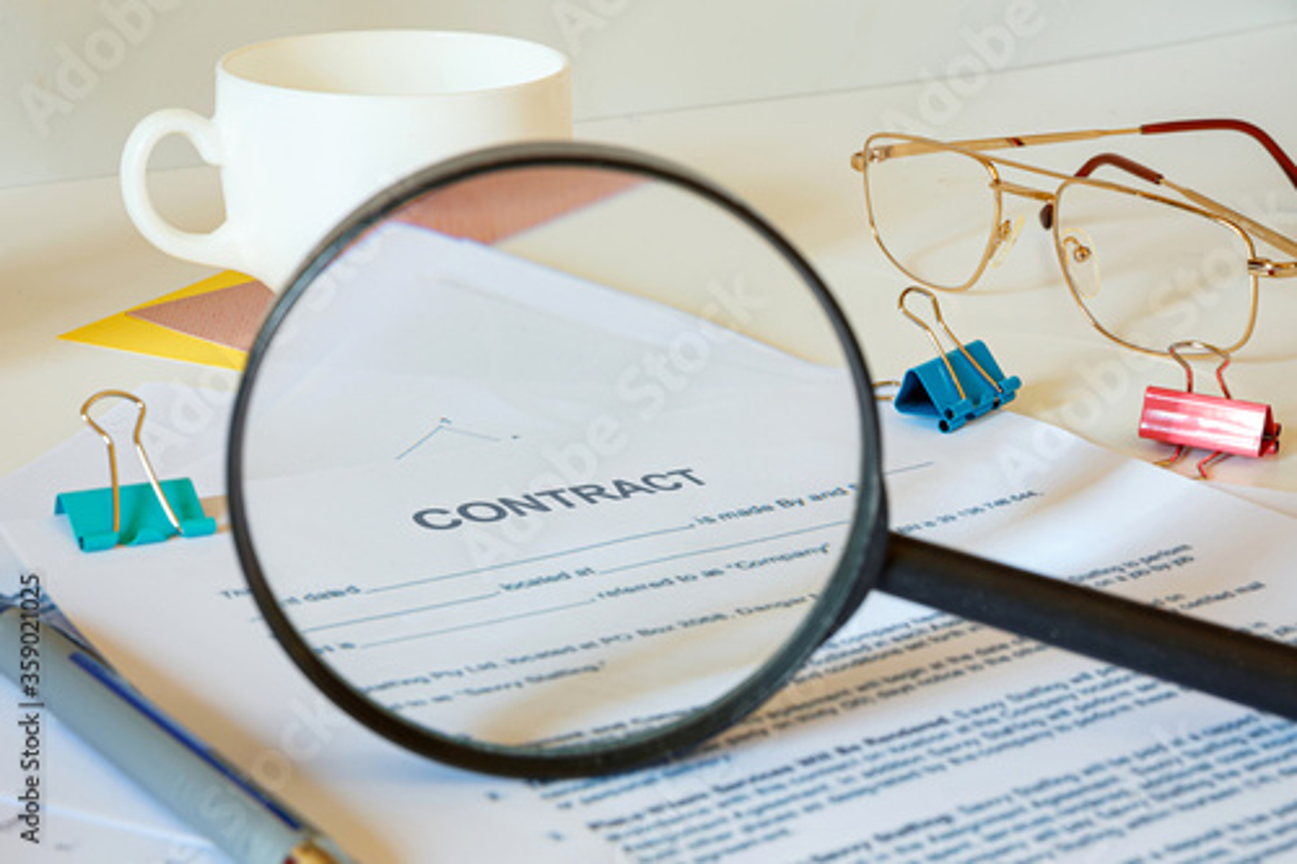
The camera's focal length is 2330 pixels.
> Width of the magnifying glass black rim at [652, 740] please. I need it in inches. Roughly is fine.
4 inches.
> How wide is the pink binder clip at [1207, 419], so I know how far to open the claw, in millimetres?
25 millimetres.
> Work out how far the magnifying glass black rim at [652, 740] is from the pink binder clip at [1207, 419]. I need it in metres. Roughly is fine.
0.14 metres.
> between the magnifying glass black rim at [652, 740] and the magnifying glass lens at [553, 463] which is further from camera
The magnifying glass lens.
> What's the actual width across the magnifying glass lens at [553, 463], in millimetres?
96 millimetres.
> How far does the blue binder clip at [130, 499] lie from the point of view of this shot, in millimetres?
388 millimetres.
